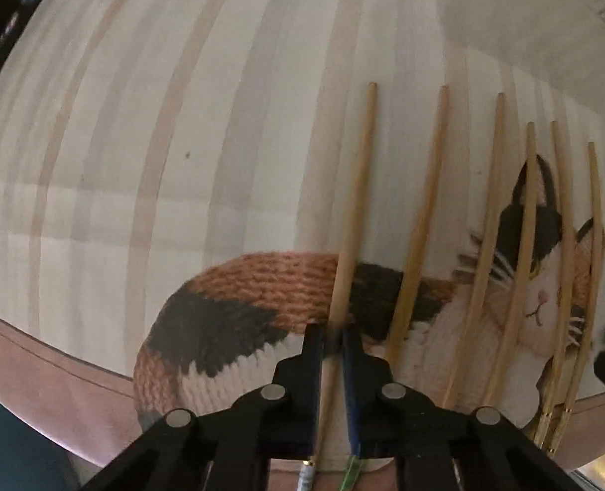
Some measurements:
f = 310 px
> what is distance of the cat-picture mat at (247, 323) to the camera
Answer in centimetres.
Close to 13.5 cm.
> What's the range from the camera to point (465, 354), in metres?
Roughly 0.130 m from the viewpoint.
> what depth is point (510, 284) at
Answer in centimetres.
13.5 cm, roughly.
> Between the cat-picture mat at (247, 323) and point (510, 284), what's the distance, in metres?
About 0.136 m, straight-line.
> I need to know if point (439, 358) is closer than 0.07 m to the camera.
no
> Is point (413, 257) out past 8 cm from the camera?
yes
